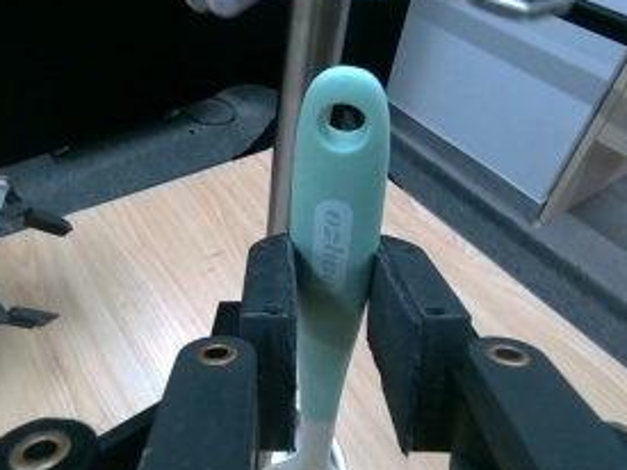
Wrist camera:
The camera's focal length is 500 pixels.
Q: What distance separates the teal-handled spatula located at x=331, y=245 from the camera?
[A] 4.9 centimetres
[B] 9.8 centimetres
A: B
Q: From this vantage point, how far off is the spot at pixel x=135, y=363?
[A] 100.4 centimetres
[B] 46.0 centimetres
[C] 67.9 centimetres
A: B
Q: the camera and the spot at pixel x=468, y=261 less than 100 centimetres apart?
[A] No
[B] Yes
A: B
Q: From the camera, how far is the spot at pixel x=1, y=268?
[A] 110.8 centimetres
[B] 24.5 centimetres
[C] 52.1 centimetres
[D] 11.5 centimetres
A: C
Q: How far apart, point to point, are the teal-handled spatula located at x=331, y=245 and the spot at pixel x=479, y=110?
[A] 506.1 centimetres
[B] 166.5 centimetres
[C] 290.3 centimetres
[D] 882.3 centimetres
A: B
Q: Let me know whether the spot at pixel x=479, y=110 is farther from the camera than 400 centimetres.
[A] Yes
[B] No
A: B
